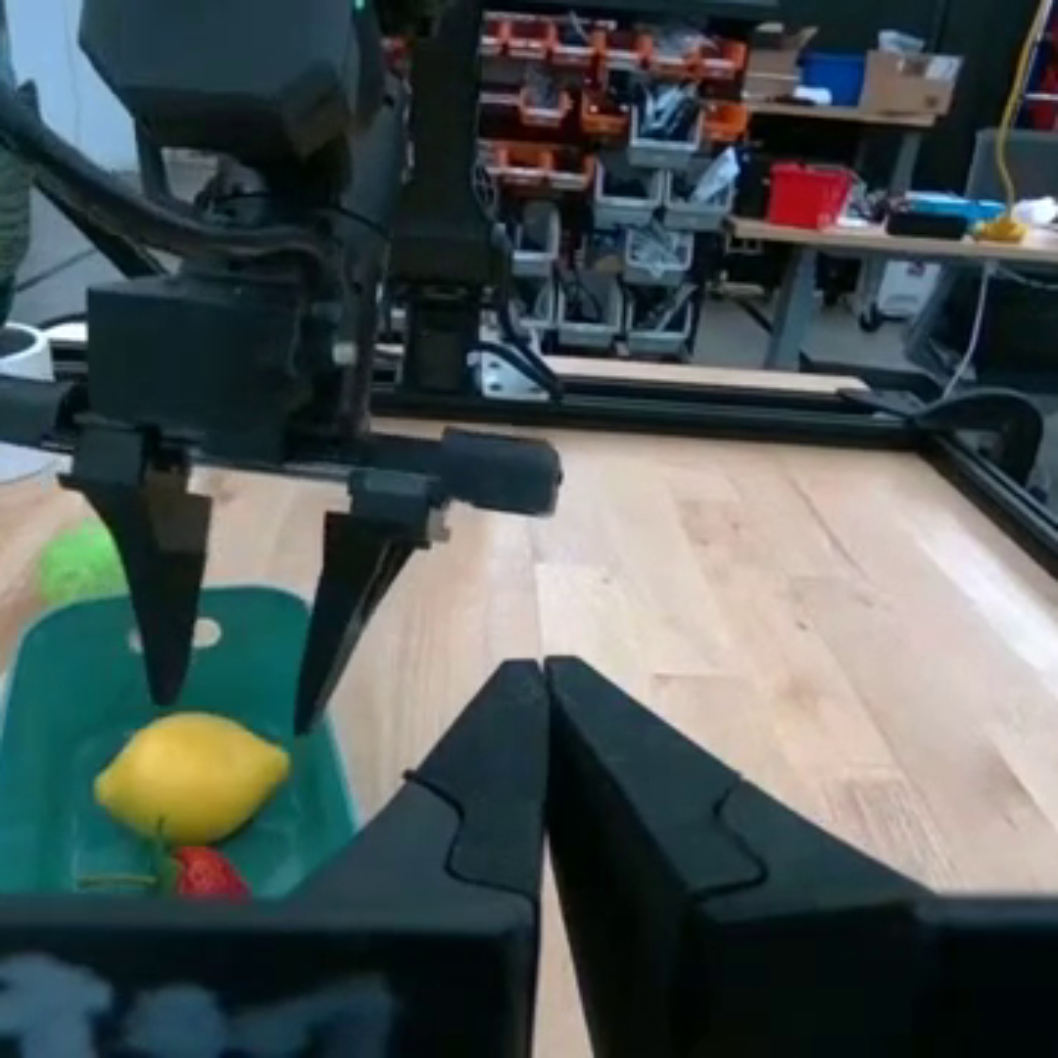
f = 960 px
- At a 20mm opening, is the yellow lemon-shaped fruit @ (189, 780) too wide for the gripper fingers?
A. No
B. Yes
- B.
- With the camera as the reference point, is the green fruit @ (77, 568) farther or closer than the red fruit @ (216, 868)?
A. farther
B. closer
- A.
- To get to the green fruit @ (77, 568), does the yellow lemon-shaped fruit @ (189, 780) need to travel up or down in the frame?
A. up
B. down
- A.
- Up or down in the image: which way must the red fruit @ (216, 868) move to reach the green fruit @ (77, 568)?
A. up
B. down
- A.
